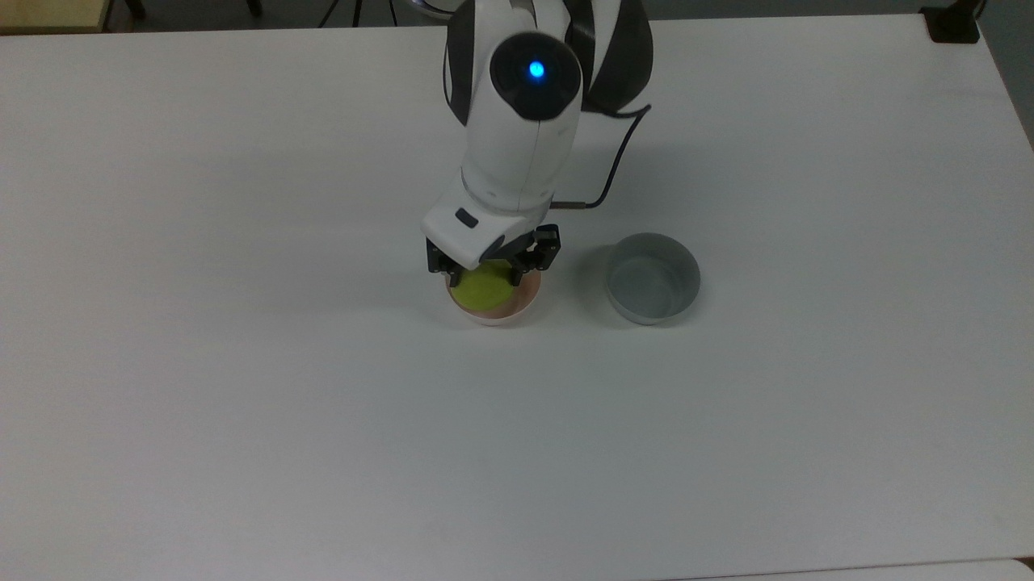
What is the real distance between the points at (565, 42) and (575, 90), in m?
0.082
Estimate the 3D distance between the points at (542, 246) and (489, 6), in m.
0.265
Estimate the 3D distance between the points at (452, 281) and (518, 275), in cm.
7.4
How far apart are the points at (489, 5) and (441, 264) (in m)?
0.289
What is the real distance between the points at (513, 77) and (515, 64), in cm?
1.1
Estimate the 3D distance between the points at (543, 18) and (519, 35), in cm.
6.8
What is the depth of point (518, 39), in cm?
52.5
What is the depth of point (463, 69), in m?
0.573
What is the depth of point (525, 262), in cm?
79.9
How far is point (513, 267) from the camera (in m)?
0.777
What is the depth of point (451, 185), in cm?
63.4
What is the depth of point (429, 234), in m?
0.629
